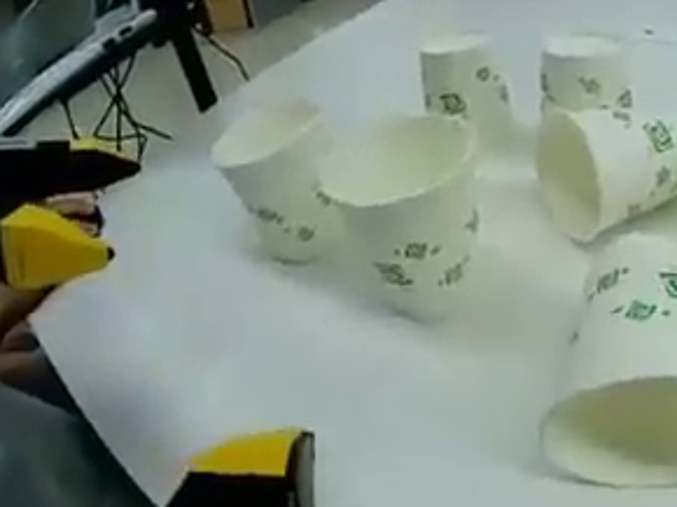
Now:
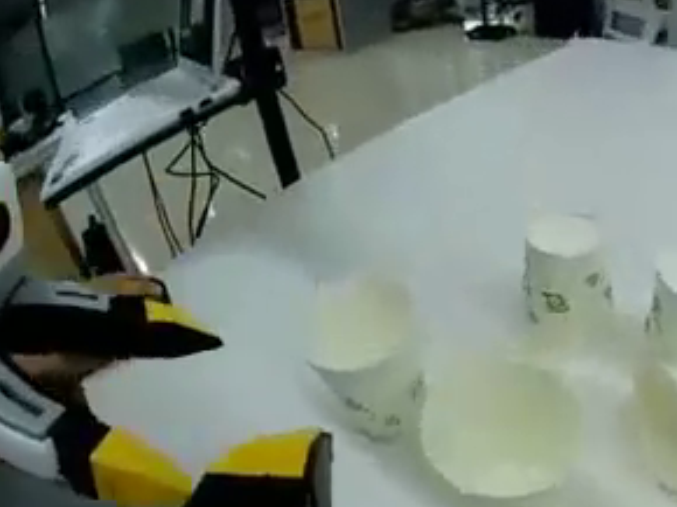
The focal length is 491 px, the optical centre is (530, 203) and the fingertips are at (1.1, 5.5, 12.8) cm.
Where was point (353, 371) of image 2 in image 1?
[257, 164]
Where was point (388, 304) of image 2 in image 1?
[292, 115]
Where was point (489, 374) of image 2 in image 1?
[384, 130]
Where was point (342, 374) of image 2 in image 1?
[247, 172]
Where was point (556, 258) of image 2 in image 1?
[448, 57]
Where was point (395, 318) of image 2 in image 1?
[297, 121]
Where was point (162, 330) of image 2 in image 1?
[84, 158]
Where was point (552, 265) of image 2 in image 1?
[445, 66]
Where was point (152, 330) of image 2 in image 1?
[75, 159]
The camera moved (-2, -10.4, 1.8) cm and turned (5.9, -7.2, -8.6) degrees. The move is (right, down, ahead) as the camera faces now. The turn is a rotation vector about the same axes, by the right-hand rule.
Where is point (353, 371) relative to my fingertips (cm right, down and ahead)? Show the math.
Match in image 1: (257, 164)
Lens distortion: too large to triangulate
Depth ~ 23.4 cm
Right of the camera ~ -9.3 cm
Down from the camera ~ 8.8 cm
From the fingertips = (right, down, depth) - fingertips = (-9.3, 8.8, 23.4) - (1.1, 5.5, 12.8) = (-10.4, 3.3, 10.6) cm
Between the fingers? no
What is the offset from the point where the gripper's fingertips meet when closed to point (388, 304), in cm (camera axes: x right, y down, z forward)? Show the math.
Match in image 1: (292, 115)
Lens distortion: too large to triangulate
Depth ~ 27.4 cm
Right of the camera ~ -8.3 cm
Down from the camera ~ 5.9 cm
From the fingertips = (right, down, depth) - fingertips = (-8.3, 5.9, 27.4) - (1.1, 5.5, 12.8) = (-9.4, 0.4, 14.6) cm
Between the fingers? no
